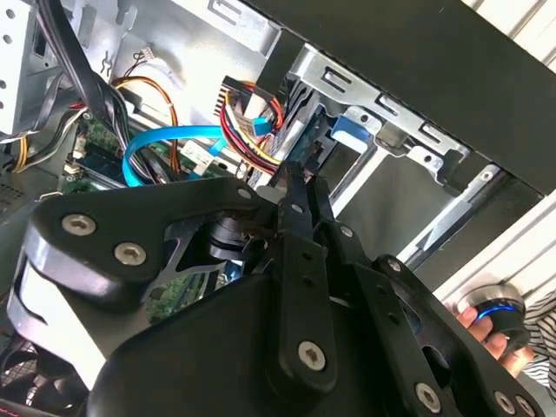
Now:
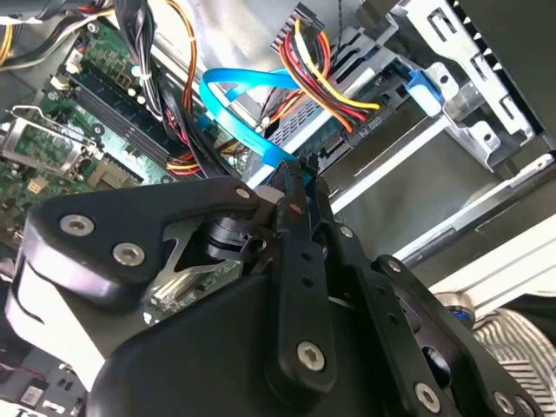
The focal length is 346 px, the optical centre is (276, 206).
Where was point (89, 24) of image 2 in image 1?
[84, 114]
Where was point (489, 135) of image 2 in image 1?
[429, 156]
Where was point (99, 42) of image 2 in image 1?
[96, 125]
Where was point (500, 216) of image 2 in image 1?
[460, 233]
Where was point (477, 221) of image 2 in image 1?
[439, 240]
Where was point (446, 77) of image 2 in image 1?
[365, 116]
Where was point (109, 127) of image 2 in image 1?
hidden
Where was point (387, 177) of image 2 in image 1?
[378, 192]
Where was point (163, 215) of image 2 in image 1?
on the gripper
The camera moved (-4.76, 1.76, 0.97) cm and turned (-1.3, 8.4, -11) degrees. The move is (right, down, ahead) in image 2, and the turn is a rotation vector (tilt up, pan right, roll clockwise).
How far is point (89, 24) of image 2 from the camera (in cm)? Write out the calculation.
In image 1: (84, 114)
Lens distortion: small
With the camera's turn undone = (84, 114) rotated by (1.3, -8.4, 11) degrees = (35, 52)
Parallax in x = 35 - 89 = -54 px
Pixels from centre = 35 - 276 = -241 px
Depth = (focal length · move right - pixels from centre · move ahead) / parallax = (346 · (-4.76) - (-241) · 0.97) / (-54) = (-1646.96 - (-233.77)) / (-54) = -1413.19 / (-54) = 26.2 cm
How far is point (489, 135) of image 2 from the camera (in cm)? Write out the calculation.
In image 1: (429, 156)
Lens distortion: small
With the camera's turn undone = (429, 156) rotated by (1.3, -8.4, 11) degrees = (379, 175)
Parallax in x = 379 - 489 = -110 px
Pixels from centre = 379 - 276 = 103 px
Depth = (focal length · move right - pixels from centre · move ahead) / parallax = (346 · (-4.76) - 103 · 0.97) / (-110) = (-1646.96 - 99.91) / (-110) = -1746.87 / (-110) = 15.9 cm
